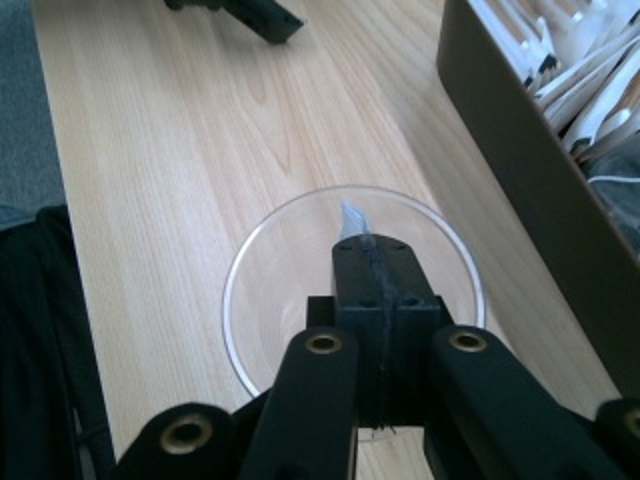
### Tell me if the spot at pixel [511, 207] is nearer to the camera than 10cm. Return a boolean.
False

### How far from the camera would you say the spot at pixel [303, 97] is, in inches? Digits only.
10.0

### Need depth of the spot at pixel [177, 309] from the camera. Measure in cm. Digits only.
22.2

